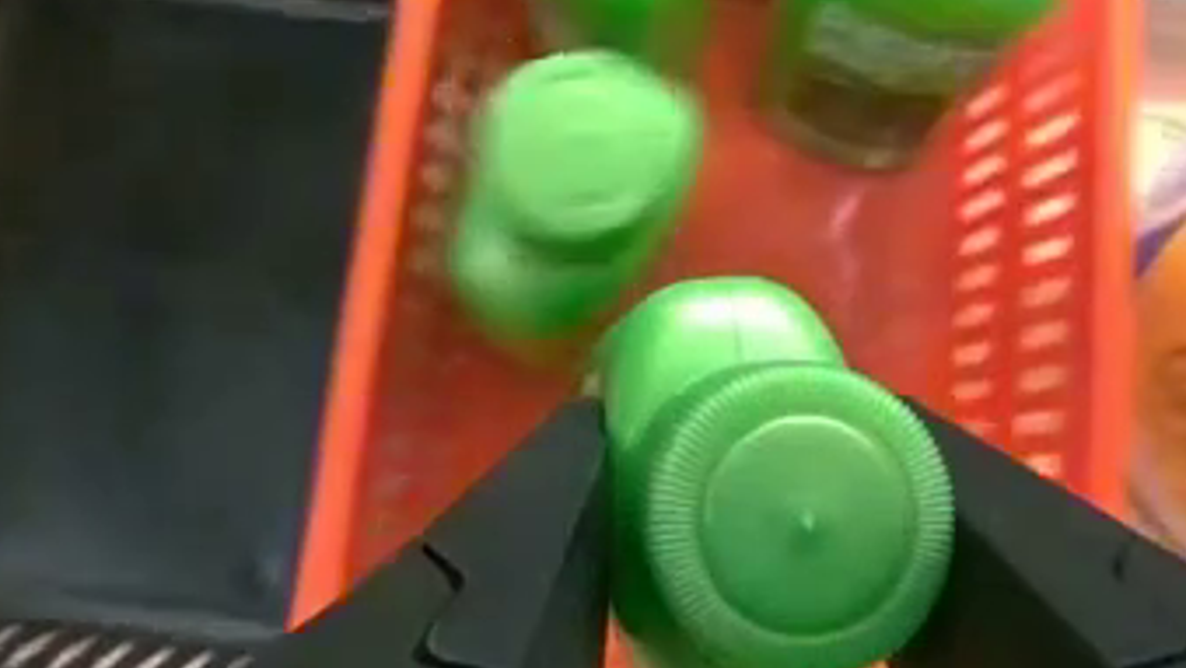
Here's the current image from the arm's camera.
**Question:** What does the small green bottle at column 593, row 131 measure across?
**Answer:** roughly 2.4 cm

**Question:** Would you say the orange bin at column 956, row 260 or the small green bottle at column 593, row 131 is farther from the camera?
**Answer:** the orange bin

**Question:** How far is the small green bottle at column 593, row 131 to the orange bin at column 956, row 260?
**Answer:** roughly 11.1 cm

